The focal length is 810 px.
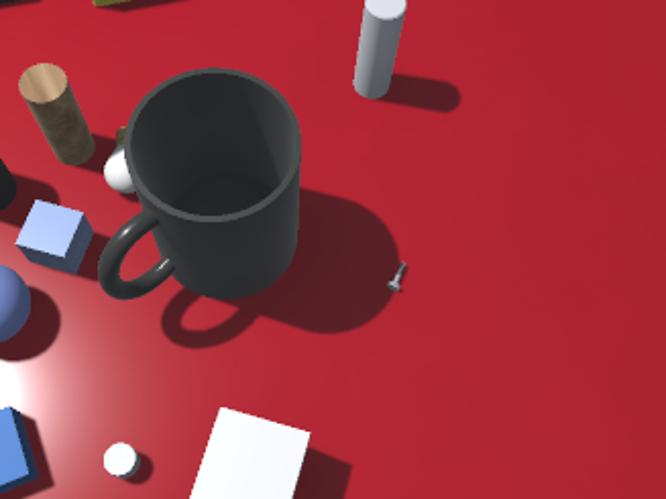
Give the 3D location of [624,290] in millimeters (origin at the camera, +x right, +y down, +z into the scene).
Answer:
(171, 24, 472)

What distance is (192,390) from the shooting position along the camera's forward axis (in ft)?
1.43

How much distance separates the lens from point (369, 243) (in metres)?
0.47

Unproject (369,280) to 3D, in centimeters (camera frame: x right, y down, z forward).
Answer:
(2.1, 1.7, 46.5)

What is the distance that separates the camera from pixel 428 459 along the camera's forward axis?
430mm

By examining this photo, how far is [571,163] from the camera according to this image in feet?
1.64

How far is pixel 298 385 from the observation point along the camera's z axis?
0.44 m

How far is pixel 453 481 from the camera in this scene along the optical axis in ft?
1.40

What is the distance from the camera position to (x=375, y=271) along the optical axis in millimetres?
467

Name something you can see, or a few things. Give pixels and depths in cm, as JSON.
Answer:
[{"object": "mug", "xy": [210, 170], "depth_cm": 47.3}, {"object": "cap", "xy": [121, 461], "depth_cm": 40.7}, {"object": "cube", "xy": [56, 237], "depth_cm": 43.5}]

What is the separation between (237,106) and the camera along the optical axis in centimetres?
41.0
